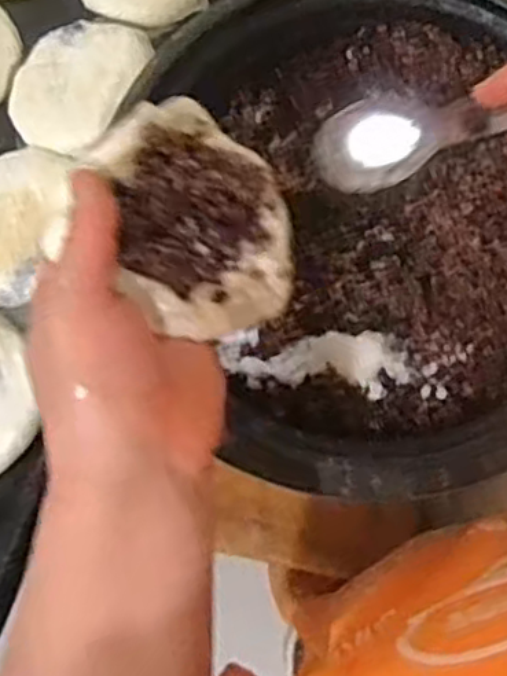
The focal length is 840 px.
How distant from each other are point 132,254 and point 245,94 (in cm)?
19.7

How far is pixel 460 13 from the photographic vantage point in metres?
0.461

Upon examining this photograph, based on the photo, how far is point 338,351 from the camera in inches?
17.29

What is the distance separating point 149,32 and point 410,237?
267 mm

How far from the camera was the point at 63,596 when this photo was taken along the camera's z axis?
32.1cm

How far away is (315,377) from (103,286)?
146mm

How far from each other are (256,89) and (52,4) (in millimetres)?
215

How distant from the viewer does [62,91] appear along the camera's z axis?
588 millimetres

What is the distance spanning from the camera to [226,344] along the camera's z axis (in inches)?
18.09

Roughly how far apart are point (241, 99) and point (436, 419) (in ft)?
0.751

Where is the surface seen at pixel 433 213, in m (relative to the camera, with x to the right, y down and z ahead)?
(0.103, -0.071, 0.468)

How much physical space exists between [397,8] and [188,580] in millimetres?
335

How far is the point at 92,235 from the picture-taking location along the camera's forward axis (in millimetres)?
335

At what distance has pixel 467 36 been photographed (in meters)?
0.465

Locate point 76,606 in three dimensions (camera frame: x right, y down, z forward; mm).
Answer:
(-57, 88, 318)

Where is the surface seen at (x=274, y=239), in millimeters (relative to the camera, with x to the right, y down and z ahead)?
(10, -45, 382)

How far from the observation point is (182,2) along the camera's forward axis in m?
0.605

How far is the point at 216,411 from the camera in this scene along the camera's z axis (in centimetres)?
36.3
